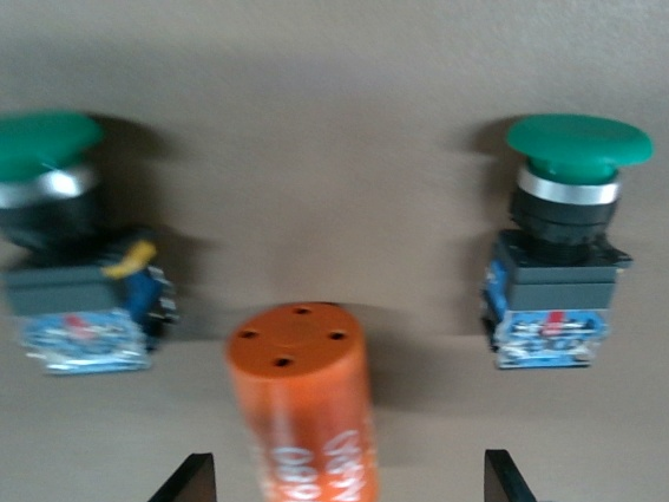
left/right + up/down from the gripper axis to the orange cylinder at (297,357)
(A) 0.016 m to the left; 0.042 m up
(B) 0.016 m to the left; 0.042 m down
(A) 0.016 m to the left; 0.042 m up
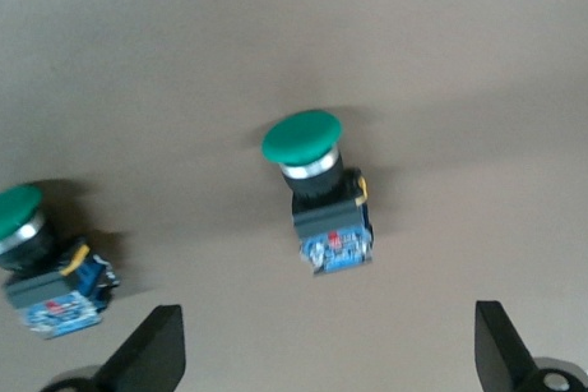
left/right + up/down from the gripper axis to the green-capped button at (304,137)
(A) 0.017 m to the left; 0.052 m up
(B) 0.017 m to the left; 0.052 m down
(A) 0.017 m to the left; 0.052 m up
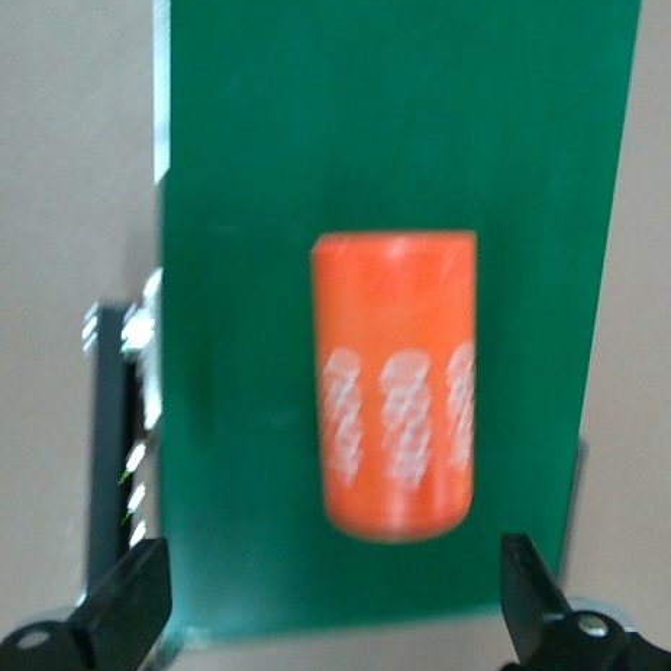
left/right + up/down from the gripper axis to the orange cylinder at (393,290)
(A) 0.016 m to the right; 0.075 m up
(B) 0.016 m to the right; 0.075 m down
(A) 0.016 m to the right; 0.075 m up
